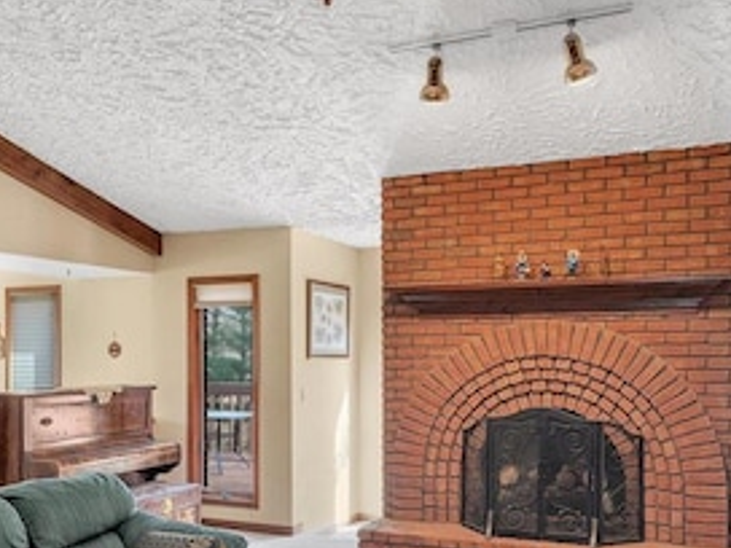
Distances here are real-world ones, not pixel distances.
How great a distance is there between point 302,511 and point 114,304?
2.44 m

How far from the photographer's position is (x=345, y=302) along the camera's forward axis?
7.34 metres

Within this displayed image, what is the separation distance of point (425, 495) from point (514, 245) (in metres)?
1.63

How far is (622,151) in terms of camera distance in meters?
4.78

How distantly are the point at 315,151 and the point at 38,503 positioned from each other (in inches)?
106

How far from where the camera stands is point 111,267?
645 cm

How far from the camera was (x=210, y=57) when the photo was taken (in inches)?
166

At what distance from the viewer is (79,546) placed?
3435 mm

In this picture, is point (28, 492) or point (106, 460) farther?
point (106, 460)

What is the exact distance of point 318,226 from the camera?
21.6 feet

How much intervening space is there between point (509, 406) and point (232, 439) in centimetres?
270

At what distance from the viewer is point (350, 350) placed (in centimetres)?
738

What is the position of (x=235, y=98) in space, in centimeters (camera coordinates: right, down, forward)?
(-72, -95, 458)

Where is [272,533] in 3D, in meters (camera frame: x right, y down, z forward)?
(-0.74, 2.05, 6.31)

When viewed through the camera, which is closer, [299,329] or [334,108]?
[334,108]

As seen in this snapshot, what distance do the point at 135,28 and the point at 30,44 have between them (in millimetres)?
633

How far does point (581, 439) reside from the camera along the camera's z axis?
15.5ft

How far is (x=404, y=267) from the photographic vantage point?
17.5ft

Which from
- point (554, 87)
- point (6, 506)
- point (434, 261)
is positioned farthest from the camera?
point (434, 261)

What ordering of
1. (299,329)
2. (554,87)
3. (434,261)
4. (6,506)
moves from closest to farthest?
(6,506) → (554,87) → (434,261) → (299,329)

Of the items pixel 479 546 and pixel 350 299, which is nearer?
pixel 479 546

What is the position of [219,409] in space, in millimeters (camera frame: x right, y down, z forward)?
(-1225, 1137, 6724)

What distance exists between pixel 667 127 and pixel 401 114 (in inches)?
55.3
